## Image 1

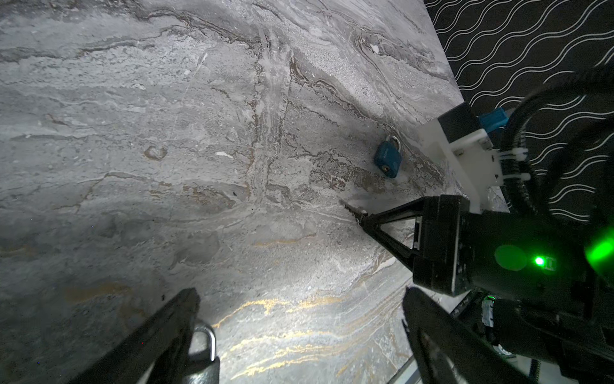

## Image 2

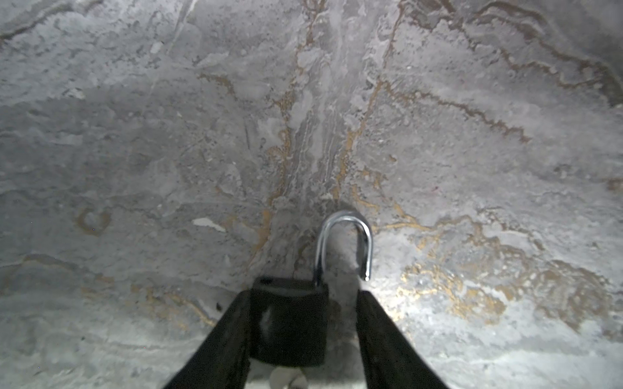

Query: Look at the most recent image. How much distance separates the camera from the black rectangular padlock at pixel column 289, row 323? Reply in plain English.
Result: The black rectangular padlock at pixel column 289, row 323 has a depth from the camera of 85mm.
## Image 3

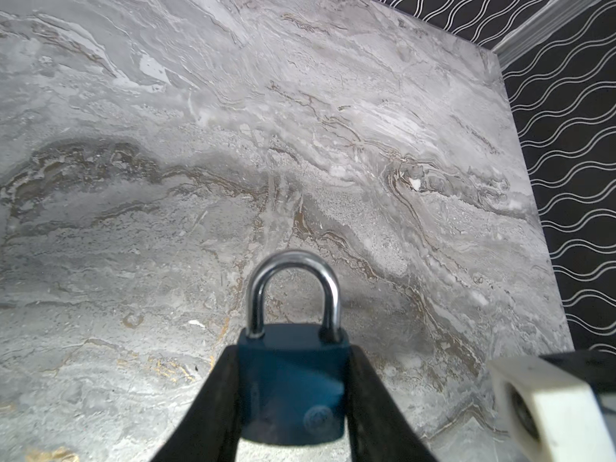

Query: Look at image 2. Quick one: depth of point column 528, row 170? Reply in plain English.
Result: The distance from the camera to point column 528, row 170 is 101mm.
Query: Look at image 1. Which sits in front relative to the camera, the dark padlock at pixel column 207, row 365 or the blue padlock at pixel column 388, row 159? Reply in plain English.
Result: Of the dark padlock at pixel column 207, row 365 and the blue padlock at pixel column 388, row 159, the one in front from the camera's view is the dark padlock.
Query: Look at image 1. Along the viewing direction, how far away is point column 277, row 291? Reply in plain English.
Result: The z-distance from the camera to point column 277, row 291 is 185mm.
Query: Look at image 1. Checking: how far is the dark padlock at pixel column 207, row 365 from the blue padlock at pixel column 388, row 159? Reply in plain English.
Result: The distance separating the dark padlock at pixel column 207, row 365 and the blue padlock at pixel column 388, row 159 is roughly 271mm.
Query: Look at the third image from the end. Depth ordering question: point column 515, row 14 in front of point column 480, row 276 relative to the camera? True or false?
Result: false
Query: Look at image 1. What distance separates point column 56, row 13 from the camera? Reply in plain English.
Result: Point column 56, row 13 appears at a camera distance of 158mm.
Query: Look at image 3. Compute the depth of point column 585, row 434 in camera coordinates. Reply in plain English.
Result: Point column 585, row 434 has a depth from the camera of 98mm.
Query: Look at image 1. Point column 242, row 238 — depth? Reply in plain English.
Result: The distance between the camera and point column 242, row 238 comes out to 182mm.
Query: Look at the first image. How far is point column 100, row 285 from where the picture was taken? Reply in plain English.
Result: Point column 100, row 285 has a depth from the camera of 133mm.
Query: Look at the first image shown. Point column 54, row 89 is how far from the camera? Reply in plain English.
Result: The distance between the lens and point column 54, row 89 is 146mm.
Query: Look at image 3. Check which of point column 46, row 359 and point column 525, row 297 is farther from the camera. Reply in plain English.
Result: As for point column 46, row 359 and point column 525, row 297, the farther away is point column 525, row 297.
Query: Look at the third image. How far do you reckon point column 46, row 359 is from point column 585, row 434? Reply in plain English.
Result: As the crow flies, point column 46, row 359 to point column 585, row 434 is 304mm.
